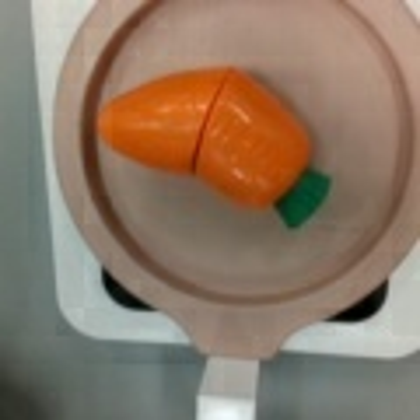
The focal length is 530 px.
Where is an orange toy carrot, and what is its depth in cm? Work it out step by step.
Position in the image: (218, 127)
Endpoints: (129, 91), (310, 168)
Size in the image = √((310 - 129)² + (168 - 91)²) = 197 px
True size ≈ 6.0 cm
Depth = focal length × true size / size in the image = 530 × 6.0 / 197 = 16.1 cm
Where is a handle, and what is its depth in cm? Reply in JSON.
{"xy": [229, 386], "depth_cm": 18.2}
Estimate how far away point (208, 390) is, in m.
0.179
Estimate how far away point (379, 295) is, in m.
0.212
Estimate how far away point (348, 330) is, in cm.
21.1
